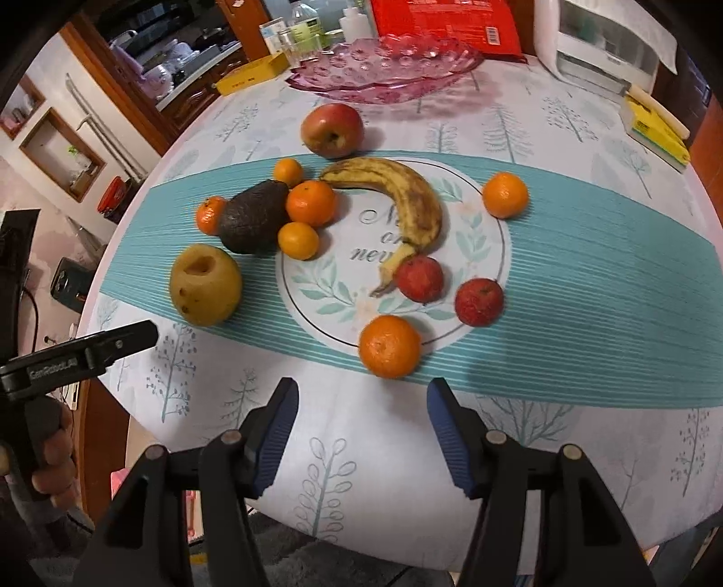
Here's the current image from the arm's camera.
A gripper sweeps horizontally across the image from the right edge to the left edge. Which does it pass first, the yellow pear or the apple?
The apple
If the robot shifts sideways to the camera's left, does it go away from or toward the yellow pear?
Toward
If the avocado were shoved to the left across the picture, would it head toward the edge or the middle?
The edge
Suppose the image is mirrored so that its top and bottom trade places. Is the avocado then on the left or right side?
Left
